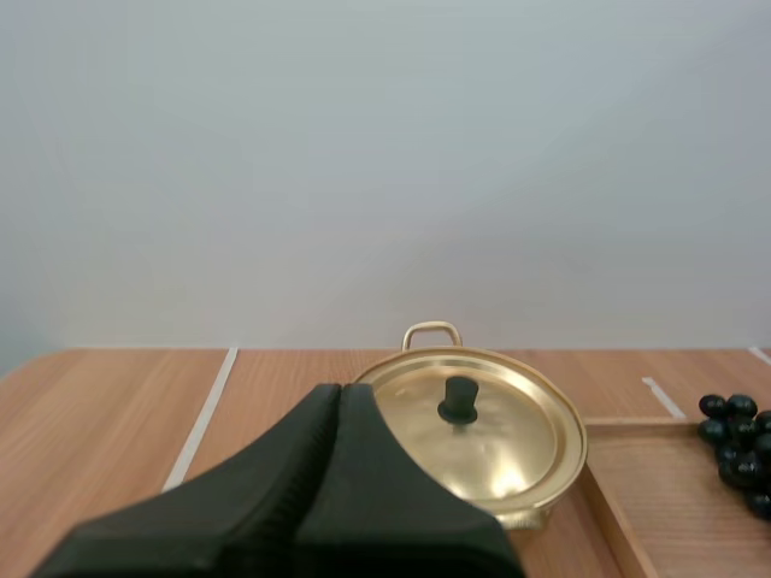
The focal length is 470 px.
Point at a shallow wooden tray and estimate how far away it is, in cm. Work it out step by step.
Location: (670, 523)
Opposite edges: (586, 497), (740, 497)
Size in pixels = 740 - 586 = 154 px
Actual size: about 11.5 cm
Depth = focal length * actual size / size in pixels = 470 * 11.5 / 154 = 35.1 cm
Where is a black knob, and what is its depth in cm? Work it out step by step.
Location: (455, 410)
Opposite edges: (456, 424), (458, 376)
Size in pixels = sqrt((458 - 456)^2 + (424 - 376)^2) = 48 px
Actual size: about 3.1 cm
Depth = focal length * actual size / size in pixels = 470 * 3.1 / 48 = 30.4 cm
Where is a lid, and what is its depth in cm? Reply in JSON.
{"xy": [480, 420], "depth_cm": 31.3}
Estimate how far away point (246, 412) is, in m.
0.428
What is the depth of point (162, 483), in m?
0.351
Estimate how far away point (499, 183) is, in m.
0.456
